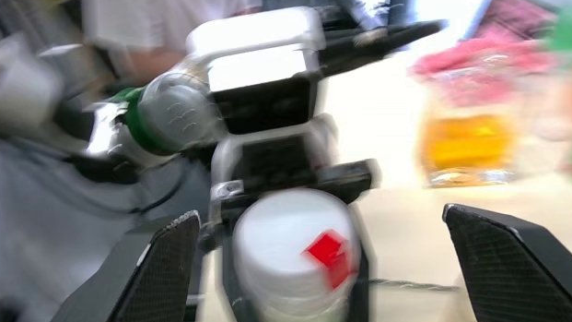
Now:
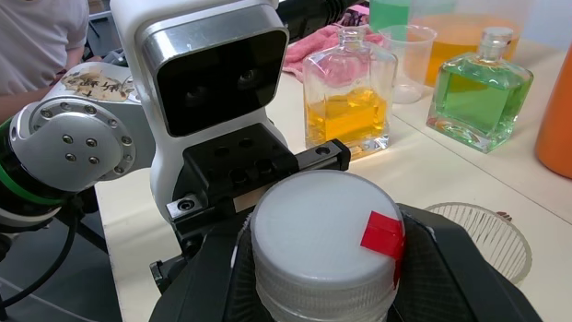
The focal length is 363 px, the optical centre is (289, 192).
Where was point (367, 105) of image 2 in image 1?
[491, 134]
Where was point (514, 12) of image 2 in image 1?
out of view
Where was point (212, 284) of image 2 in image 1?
on the gripper
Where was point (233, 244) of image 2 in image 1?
on the gripper
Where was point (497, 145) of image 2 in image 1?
out of view
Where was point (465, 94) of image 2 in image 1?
out of view
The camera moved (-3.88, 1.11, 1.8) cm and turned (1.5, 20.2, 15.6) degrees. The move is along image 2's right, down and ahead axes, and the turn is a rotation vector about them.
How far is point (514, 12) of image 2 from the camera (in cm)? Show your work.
In image 1: out of view, so can't triangulate
Depth by eye ≈ 49.9 cm
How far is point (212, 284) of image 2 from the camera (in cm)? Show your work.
In image 1: it moves with the camera, so can't triangulate
Depth by eye ≈ 6.5 cm
